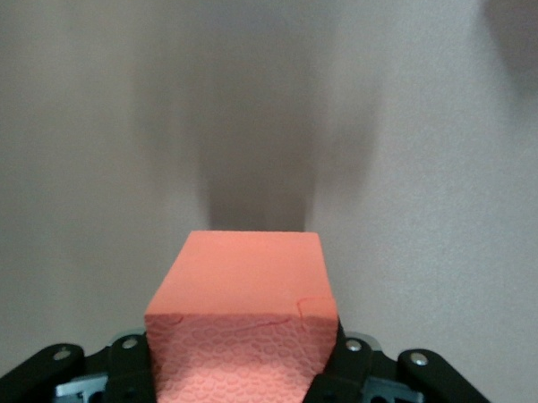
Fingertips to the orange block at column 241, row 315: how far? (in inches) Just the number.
2.4
